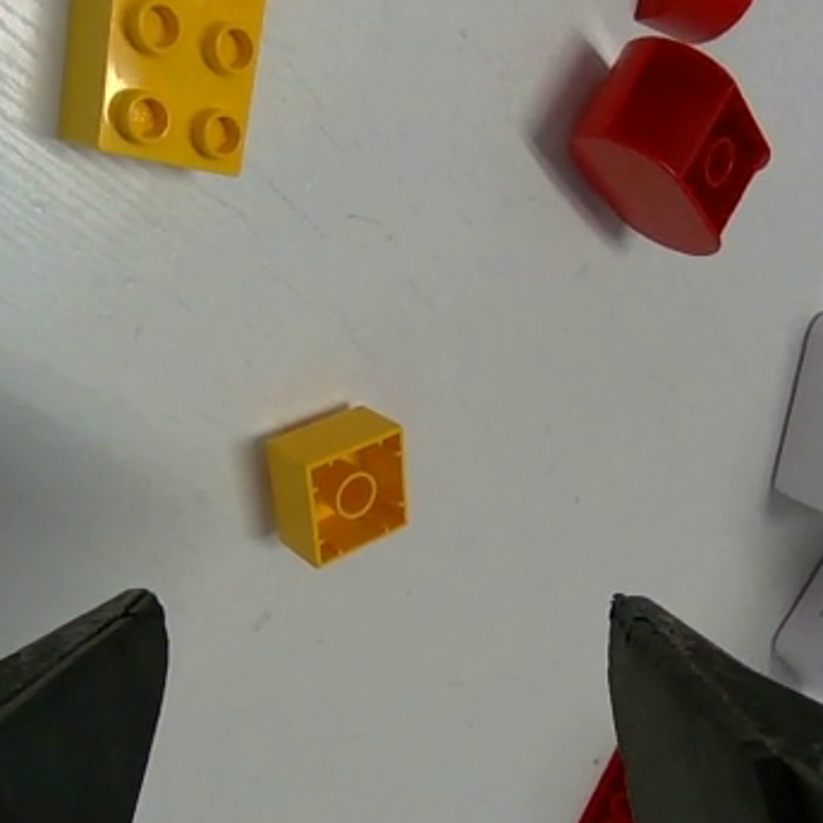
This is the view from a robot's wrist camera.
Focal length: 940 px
Guess how far the small yellow square plastic brick at column 336, row 470 is from the lens. Give it in inches. Answer in JSON.
Answer: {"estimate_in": 9.7}
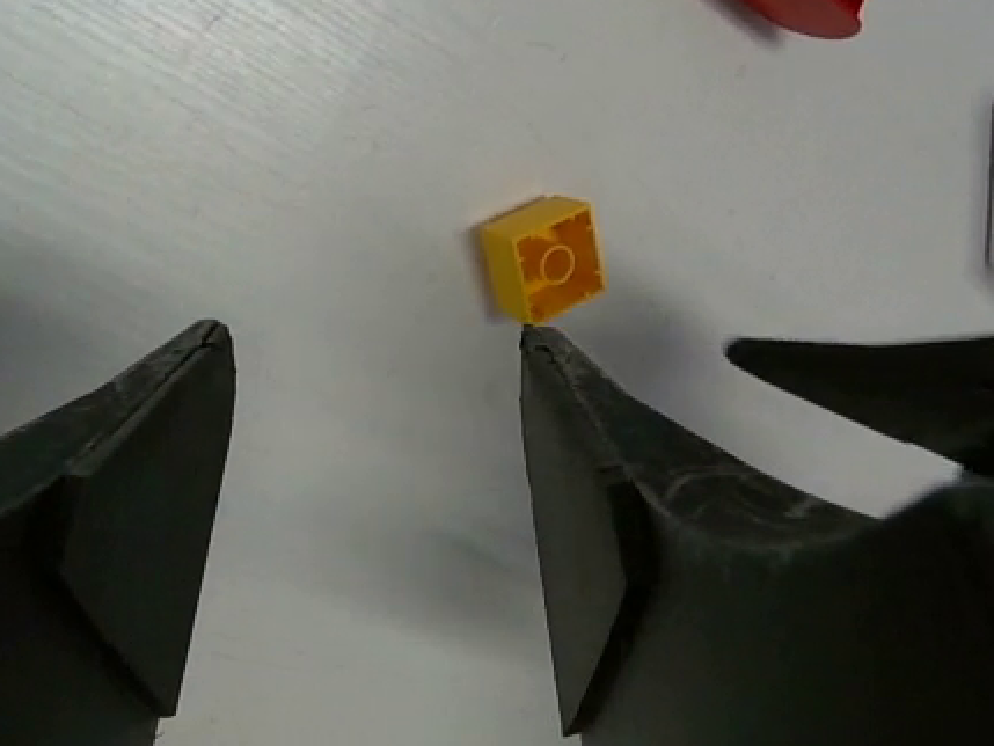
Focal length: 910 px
Guess how far the small yellow square plastic brick at column 541, row 246 is from the lens. Give it in inches. Answer in JSON.
Answer: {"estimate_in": 11.4}
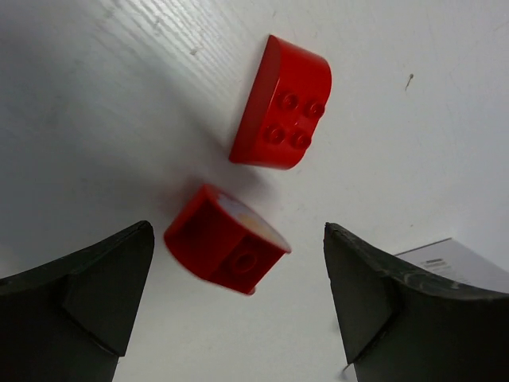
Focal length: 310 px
Guess how far the red lego at column 285, row 107 is from the lens. Give it in inches. Answer in JSON.
Answer: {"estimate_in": 5.5}
